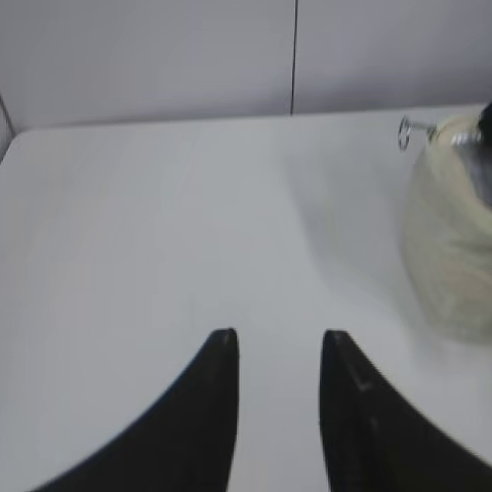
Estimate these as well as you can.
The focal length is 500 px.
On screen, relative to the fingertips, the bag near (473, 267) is higher.
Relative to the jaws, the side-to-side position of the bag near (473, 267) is 15.3 centimeters to the right.
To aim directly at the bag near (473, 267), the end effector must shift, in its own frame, down.
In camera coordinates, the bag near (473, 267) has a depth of 38.8 centimeters.
